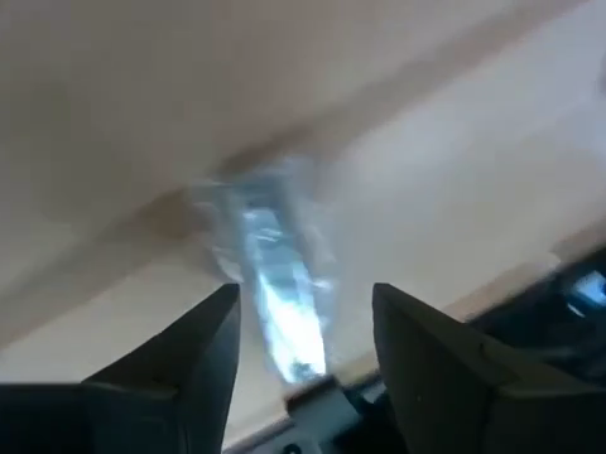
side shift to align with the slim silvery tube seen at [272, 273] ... left 1.1 centimeters
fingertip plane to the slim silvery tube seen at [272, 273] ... 1.1 centimeters
